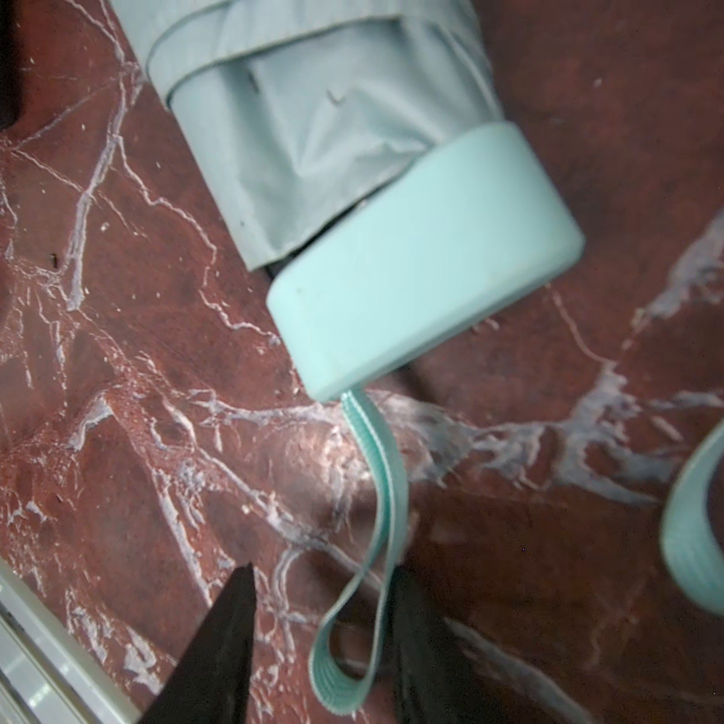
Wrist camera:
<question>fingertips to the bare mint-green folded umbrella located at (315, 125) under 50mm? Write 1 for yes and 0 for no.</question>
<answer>0</answer>
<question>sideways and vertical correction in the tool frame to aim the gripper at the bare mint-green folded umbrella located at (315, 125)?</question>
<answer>left: 2mm, up: 90mm</answer>
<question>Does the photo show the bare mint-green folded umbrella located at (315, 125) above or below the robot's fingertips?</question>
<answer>above</answer>
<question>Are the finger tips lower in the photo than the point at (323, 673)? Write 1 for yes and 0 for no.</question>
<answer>0</answer>
